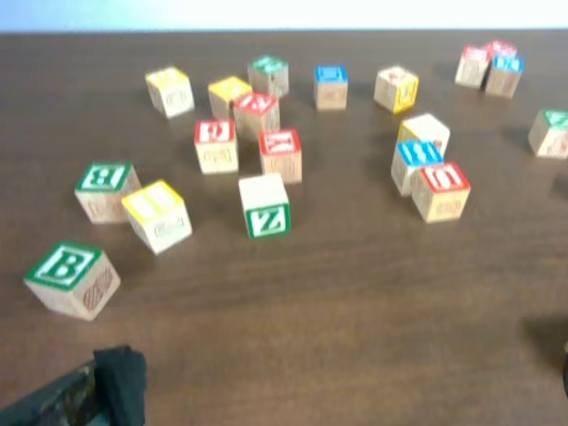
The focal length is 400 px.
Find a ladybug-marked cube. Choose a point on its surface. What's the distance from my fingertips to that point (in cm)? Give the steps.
Where the fingertips would meet: at (337, 366), depth ~ 9.5 cm
Ladybug-marked cube: at (73, 280), depth ~ 21.7 cm
Ahead = object depth - fingertip depth = 21.7 - 9.5 = 12.2 cm
Right of the fingertips ~ -14.5 cm
Down from the fingertips ~ -0.3 cm
Total distance = sqrt(ahead**2 + right**2 + down**2) = sqrt(12.2**2 + (-14.5)**2 + (-0.3)**2) = 19.0 cm
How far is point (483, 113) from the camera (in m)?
0.421
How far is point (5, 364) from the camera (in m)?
0.214
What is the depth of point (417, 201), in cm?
31.4
